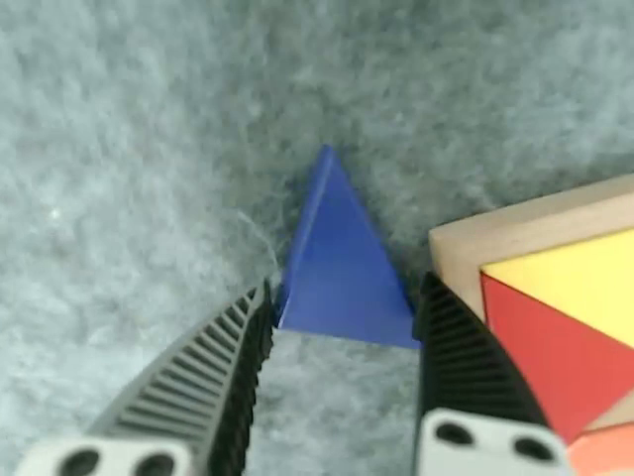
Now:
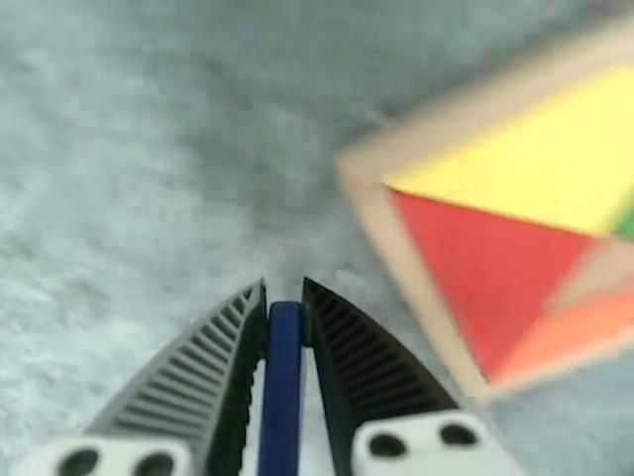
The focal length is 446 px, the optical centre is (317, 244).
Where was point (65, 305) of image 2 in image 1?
[86, 322]
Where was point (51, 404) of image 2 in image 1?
[30, 424]
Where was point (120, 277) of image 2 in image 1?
[158, 302]
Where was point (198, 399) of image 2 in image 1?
on the gripper
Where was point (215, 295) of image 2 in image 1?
hidden
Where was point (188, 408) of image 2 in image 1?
on the gripper
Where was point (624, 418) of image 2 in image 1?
out of view
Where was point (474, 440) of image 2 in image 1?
on the gripper
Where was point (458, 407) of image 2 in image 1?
on the gripper
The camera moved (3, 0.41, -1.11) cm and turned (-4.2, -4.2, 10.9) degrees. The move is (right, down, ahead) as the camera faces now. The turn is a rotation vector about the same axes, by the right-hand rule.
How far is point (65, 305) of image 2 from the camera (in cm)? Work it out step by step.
Match in image 1: (86, 322)
Lens distortion: small
Without the rotation = (86, 322) rotated by (4.2, 4.2, -10.9) degrees = (143, 324)
Disparity in x = 143 - 65 = 78 px
Pixels from centre = 143 - 317 = -174 px
Depth = (focal length * move right - pixels from centre * move ahead) / disparity = (446 * 3 - (-174) * (-1.11)) / 78 = (1338 - 193.14) / 78 = 1144.86 / 78 = 14.7 cm
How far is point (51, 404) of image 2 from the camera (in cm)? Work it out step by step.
Match in image 1: (30, 424)
Lens distortion: small
Without the rotation = (30, 424) rotated by (4.2, 4.2, -10.9) degrees = (114, 425)
Disparity in x = 114 - 51 = 63 px
Pixels from centre = 114 - 317 = -203 px
Depth = (focal length * move right - pixels from centre * move ahead) / disparity = (446 * 3 - (-203) * (-1.11)) / 63 = (1338 - 225.33) / 63 = 1112.67 / 63 = 17.7 cm
